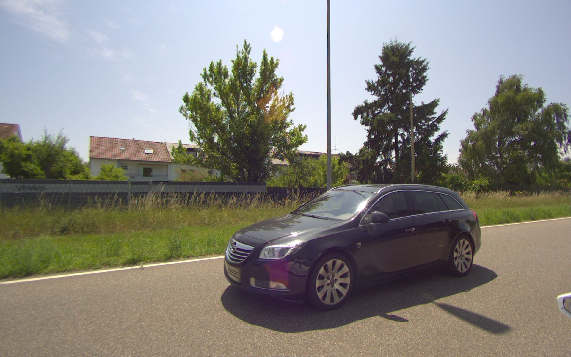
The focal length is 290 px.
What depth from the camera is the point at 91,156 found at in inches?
1533

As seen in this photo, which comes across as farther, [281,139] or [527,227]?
[281,139]

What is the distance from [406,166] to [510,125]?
49.4ft

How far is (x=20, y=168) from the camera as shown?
21.7 metres

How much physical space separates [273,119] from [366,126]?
1921cm

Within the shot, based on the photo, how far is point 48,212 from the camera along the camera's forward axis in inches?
329

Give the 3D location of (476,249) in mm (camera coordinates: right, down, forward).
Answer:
(3331, 1164, 5173)

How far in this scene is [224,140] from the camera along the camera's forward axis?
19.7m

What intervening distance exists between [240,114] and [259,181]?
4431 millimetres

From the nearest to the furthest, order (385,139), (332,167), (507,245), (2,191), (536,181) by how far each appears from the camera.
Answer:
(507,245) → (2,191) → (385,139) → (332,167) → (536,181)

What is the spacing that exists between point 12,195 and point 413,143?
101 ft

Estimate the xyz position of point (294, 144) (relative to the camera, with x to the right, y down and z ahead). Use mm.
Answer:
(500, -2428, 20472)

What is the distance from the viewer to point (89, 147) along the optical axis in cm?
4084

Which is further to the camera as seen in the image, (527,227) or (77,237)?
(527,227)

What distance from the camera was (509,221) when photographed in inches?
464

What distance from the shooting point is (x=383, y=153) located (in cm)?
3108

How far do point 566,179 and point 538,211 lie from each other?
43.7 metres

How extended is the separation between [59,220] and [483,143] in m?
42.6

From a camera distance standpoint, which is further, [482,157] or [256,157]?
[482,157]

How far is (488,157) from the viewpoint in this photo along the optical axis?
38142mm

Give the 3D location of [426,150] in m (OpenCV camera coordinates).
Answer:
(13.45, -2.79, 28.43)

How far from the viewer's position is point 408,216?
4371mm

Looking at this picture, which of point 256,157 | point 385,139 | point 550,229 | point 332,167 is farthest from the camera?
point 332,167
